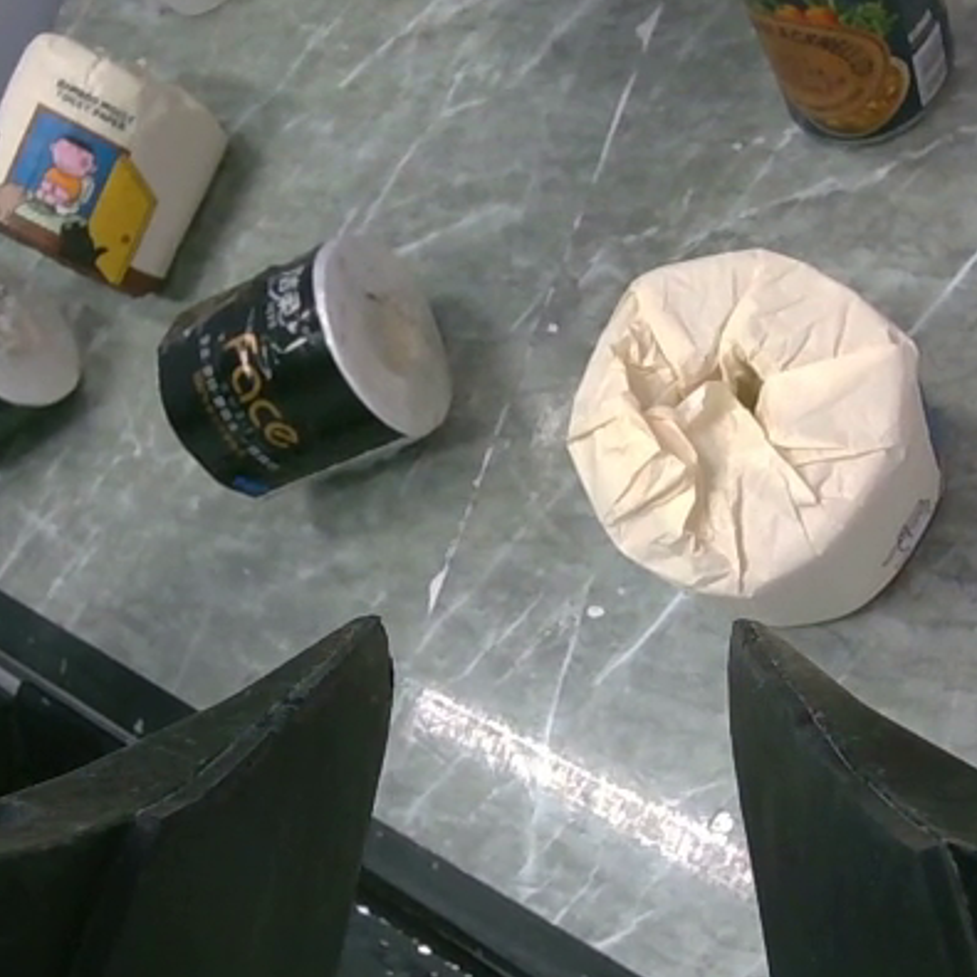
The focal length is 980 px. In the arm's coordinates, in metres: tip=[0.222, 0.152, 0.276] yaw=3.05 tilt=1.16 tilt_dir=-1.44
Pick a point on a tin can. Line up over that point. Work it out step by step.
Tin can: pixel (849, 8)
Going straight down, the gripper lands at: (882, 711)
Error right in the picture ~ 0.022 m, after correcting for the viewing angle (in raw pixels, the point is left of the landing spot)
Error up in the picture ~ 0.241 m
Picture right, in the arm's axes = (cos(yaw), sin(yaw)) = (cos(3.05), sin(3.05)) = (-0.996, 0.091)
Picture up, in the arm's axes = (-sin(yaw), cos(yaw)) = (-0.091, -0.996)
Move = error right * picture right + error up * picture up = 0.022 * (-0.996, 0.091) + 0.241 * (-0.091, -0.996) = (-0.044, -0.238) m
New position = tip + move = (0.222, 0.152) + (-0.044, -0.238) = (0.178, -0.086) m
Distance to move = sqrt((-0.044)**2 + (-0.238)**2) = 0.242 m
Lined up before moving (within 0.02 m)? 0.242 >= 0.02, so no
